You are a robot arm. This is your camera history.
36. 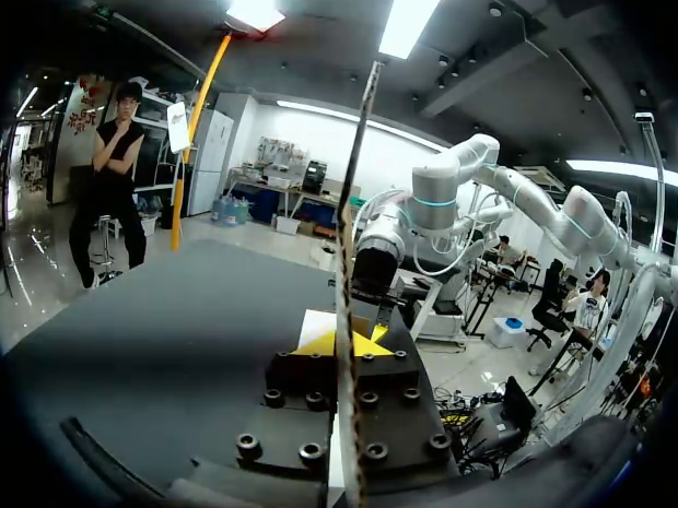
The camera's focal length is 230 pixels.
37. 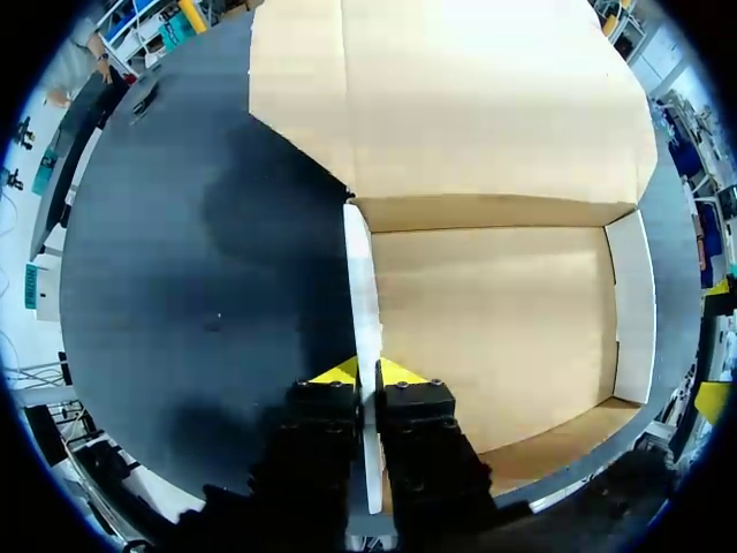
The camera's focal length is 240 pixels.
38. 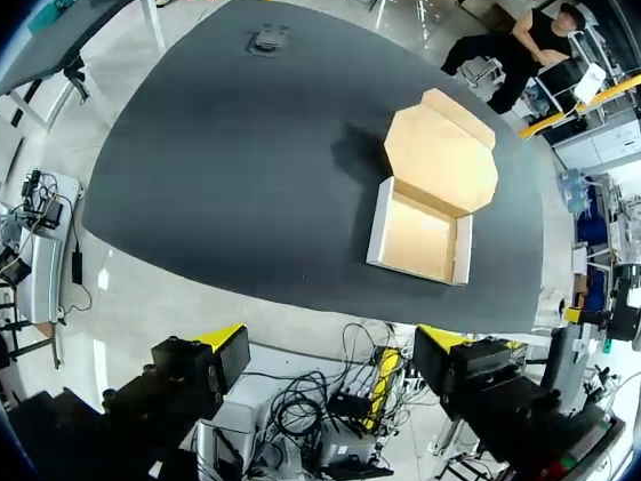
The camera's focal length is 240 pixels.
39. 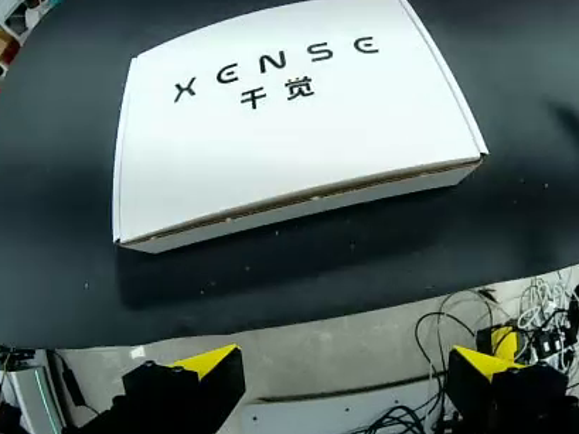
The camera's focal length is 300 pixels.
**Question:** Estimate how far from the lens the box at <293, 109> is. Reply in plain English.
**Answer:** About 0.14 m.

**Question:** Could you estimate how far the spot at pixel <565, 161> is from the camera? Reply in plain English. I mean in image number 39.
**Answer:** Roughly 0.15 m from the viewpoint.

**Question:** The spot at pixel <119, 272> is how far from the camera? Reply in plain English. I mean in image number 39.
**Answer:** Roughly 0.18 m from the viewpoint.

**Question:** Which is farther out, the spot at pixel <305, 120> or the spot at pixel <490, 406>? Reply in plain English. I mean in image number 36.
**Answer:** The spot at pixel <305, 120> is the more distant one.

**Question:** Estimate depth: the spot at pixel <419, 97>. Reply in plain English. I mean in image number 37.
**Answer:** The depth is 0.07 m.

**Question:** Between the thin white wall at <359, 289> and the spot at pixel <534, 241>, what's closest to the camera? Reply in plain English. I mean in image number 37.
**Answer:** That's the thin white wall at <359, 289>.

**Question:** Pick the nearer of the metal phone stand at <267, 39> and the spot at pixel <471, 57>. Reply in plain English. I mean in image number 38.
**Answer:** The metal phone stand at <267, 39> is closer.

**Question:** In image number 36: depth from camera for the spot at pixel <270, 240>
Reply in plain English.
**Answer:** Around 3.48 m.

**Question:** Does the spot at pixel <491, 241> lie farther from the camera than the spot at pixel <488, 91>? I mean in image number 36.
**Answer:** No.

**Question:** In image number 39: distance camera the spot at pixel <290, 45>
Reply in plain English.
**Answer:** It's about 0.15 m away.

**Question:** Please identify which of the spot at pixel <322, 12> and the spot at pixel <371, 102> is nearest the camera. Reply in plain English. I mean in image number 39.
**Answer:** The spot at pixel <371, 102> is the nearer one.

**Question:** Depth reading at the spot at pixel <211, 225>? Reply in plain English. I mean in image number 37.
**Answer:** Maybe 0.13 m.

